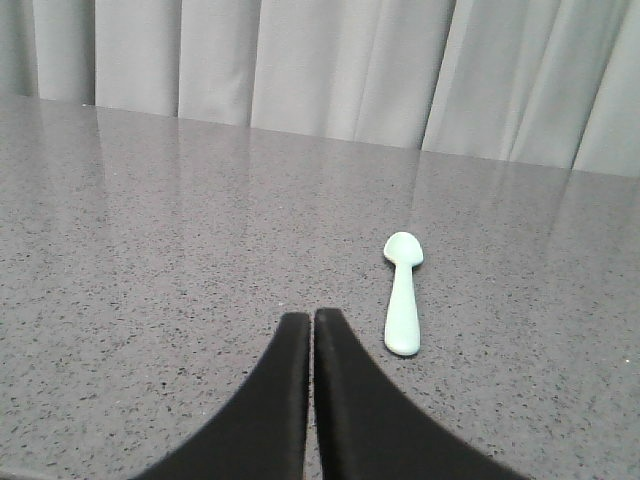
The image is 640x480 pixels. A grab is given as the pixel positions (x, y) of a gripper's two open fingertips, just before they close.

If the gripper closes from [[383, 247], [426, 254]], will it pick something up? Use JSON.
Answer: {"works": false, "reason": "off_balance"}

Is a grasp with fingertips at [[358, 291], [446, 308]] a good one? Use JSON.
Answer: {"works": true}

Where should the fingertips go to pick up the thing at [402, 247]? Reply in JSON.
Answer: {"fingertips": [[377, 284], [426, 294]]}

